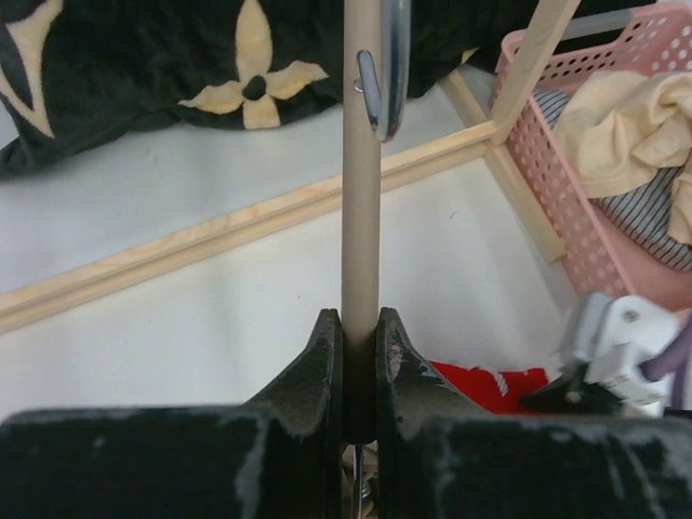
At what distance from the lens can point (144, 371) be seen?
398 millimetres

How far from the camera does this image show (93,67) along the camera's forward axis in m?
0.36

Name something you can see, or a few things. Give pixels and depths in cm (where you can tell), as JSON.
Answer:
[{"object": "hanger", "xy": [360, 195]}, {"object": "beige underwear", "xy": [661, 120], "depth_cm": 39.2}, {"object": "tabletop", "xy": [174, 325], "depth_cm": 41.1}]

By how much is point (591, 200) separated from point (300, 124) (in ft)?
1.00

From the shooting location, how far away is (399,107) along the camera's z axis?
0.378 feet

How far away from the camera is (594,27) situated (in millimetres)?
440

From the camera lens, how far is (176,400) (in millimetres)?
390

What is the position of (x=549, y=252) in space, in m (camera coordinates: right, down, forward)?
(0.191, -0.007, 0.429)

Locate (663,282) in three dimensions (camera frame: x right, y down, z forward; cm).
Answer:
(30.1, 2.2, 42.6)

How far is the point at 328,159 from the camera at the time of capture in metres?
0.47

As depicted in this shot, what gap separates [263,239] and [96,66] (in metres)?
0.19

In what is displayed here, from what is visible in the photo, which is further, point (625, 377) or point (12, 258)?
point (12, 258)

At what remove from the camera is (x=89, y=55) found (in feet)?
1.18

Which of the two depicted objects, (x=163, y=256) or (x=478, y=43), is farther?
(x=478, y=43)

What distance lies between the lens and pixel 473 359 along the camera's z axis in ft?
1.32

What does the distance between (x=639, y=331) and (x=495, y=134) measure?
27.6 centimetres

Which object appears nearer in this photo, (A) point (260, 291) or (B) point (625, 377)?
(B) point (625, 377)

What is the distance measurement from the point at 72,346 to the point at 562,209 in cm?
44.0
